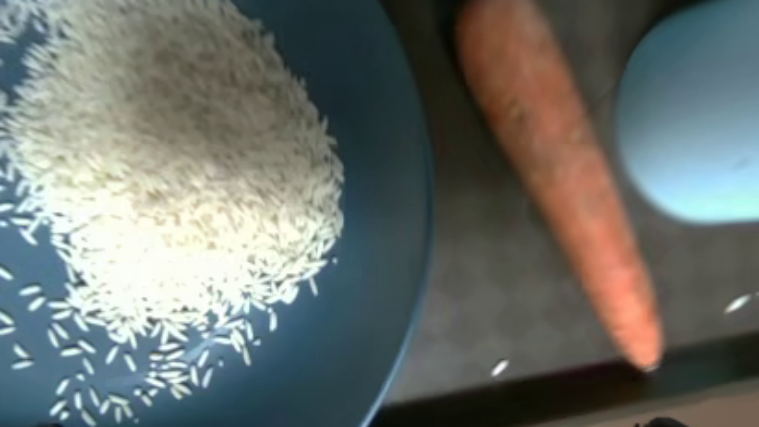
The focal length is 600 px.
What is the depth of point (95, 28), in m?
0.185
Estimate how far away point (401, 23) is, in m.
0.196
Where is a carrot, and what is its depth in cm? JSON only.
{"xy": [506, 47], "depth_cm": 17.3}
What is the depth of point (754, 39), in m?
0.148
